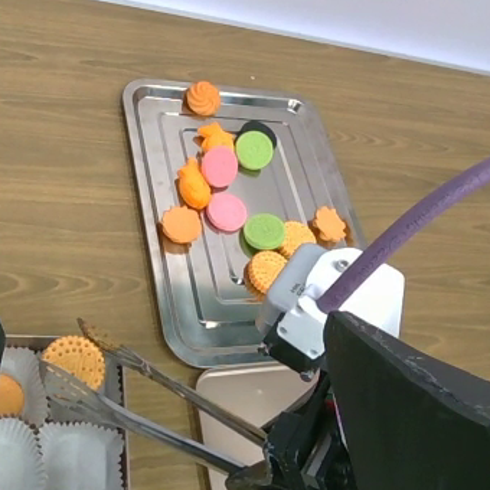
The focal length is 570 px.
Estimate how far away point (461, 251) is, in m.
0.68
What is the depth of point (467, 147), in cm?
78.5
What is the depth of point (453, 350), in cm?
60.4
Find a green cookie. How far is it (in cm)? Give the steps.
Pixel: (264, 229)
Edge pixels: (244, 232), (284, 232)
Span in pixels = 284 - 244 = 40 px
Physical span ≈ 4.3 cm
Distance = focal length × physical span / span in pixels = 570 × 4.3 / 40 = 61.3 cm
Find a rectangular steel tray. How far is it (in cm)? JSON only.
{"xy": [206, 304], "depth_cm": 53.6}
